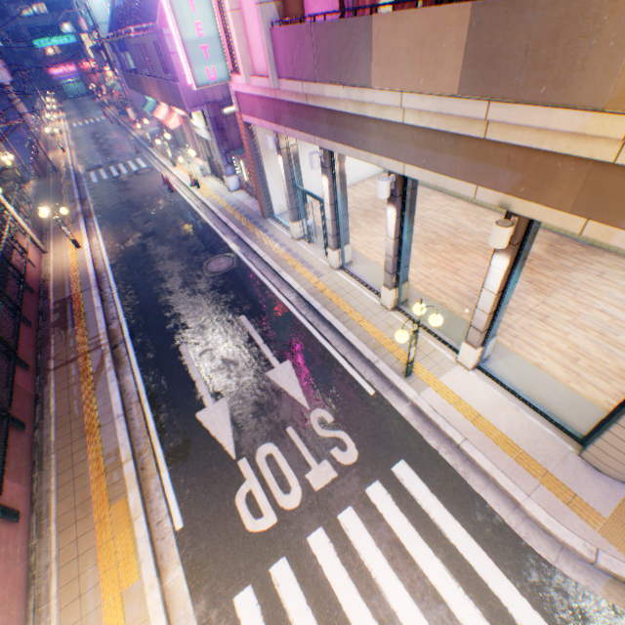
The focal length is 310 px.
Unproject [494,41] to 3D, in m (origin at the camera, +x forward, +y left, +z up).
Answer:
(4.18, -2.43, 3.62)

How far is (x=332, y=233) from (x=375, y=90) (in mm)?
4886

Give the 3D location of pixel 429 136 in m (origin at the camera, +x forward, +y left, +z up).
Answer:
(5.87, -2.19, 3.31)

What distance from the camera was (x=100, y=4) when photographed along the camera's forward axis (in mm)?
30766

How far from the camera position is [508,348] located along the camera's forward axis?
8344 mm

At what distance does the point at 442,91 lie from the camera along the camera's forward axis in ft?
16.6

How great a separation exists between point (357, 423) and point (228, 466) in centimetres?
319

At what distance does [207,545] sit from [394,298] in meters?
7.62

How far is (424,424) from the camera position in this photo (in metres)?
7.34

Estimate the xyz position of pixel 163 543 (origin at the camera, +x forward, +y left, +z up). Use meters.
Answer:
(6.25, 2.98, -4.62)

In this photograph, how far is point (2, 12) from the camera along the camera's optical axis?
58562 mm

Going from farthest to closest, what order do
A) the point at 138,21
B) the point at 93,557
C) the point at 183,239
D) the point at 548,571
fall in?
the point at 138,21 > the point at 183,239 > the point at 93,557 > the point at 548,571

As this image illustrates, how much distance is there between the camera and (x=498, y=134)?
473 cm

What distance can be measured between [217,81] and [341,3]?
4.97 meters

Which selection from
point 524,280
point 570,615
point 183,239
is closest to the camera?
point 570,615

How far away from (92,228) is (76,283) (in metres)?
6.20

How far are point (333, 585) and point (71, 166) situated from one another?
3500 centimetres

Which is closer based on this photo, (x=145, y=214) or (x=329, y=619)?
(x=329, y=619)

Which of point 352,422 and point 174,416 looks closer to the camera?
point 352,422

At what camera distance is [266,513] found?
643cm

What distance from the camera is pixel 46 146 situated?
32.5 meters

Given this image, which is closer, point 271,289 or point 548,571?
point 548,571

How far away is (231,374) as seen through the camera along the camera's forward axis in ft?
29.8
